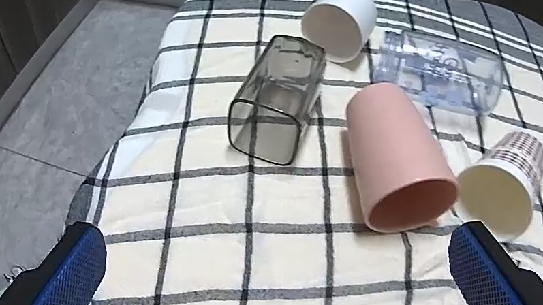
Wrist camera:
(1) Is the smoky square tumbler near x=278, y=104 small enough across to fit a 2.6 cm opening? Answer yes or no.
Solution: No.
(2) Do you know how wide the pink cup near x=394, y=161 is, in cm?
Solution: 6.9 cm.
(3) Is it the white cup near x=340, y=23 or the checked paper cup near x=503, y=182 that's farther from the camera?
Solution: The white cup.
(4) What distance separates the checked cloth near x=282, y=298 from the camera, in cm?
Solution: 27.2 cm.
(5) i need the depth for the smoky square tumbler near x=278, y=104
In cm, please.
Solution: 30.7 cm.
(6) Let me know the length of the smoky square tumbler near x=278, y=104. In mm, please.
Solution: 110 mm.
